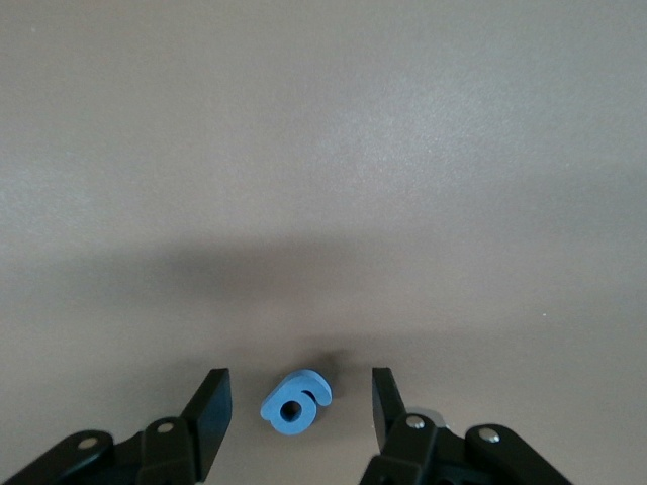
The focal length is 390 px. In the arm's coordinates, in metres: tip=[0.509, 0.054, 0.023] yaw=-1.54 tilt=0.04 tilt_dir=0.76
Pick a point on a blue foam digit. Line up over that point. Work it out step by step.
Blue foam digit: at (304, 388)
Where the gripper would land: (305, 359)
Gap right in the image ≈ 0.001 m
Gap up in the image ≈ -0.009 m
Image right, in the arm's axes = (cos(yaw), sin(yaw)) = (cos(-1.54), sin(-1.54)) = (0.031, -1.000)
Image up, in the arm's axes = (-sin(yaw), cos(yaw)) = (1.000, 0.031)
Move = gap right × image right + gap up × image up = 0.001 × (0.031, -1.000) + (-0.009) × (1.000, 0.031) = (-0.009, -0.001) m
New position = tip + move = (0.509, 0.054) + (-0.009, -0.001) = (0.500, 0.053) m
Length of the move = √((-0.009)² + (-0.001)²) = 0.009 m
Lined up before moving (within 0.02 m)? 0.009 < 0.02, so yes
